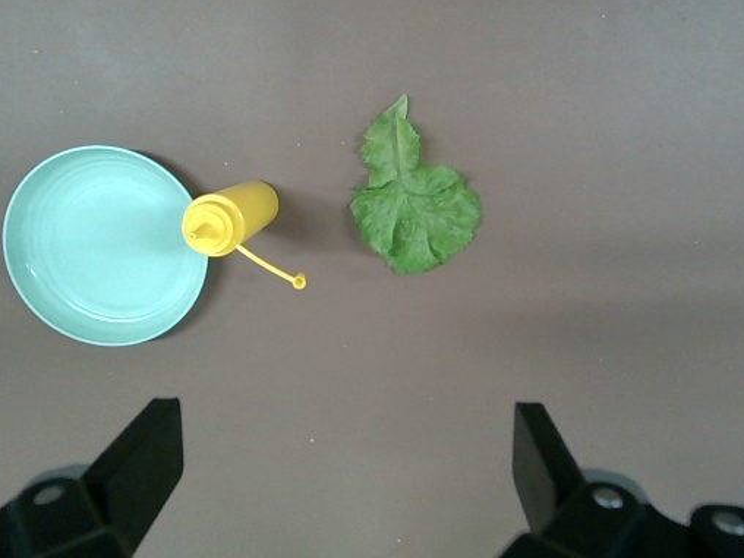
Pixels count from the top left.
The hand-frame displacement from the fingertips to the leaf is 1.6 inches to the right, 0.3 inches up and 15.5 inches forward.
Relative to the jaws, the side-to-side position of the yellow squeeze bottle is 4.2 inches to the left.
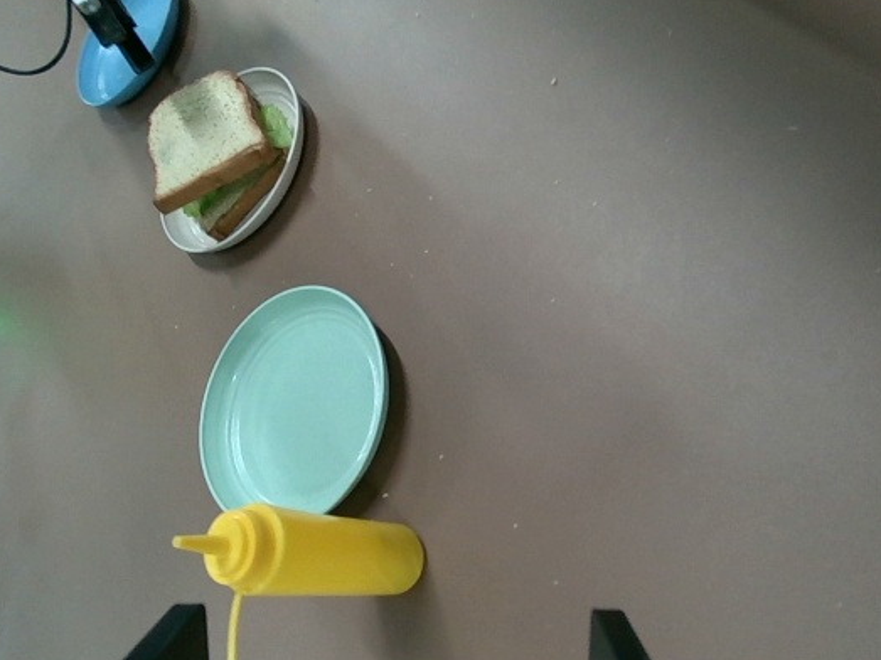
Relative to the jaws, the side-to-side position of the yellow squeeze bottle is 3.2 inches to the left.
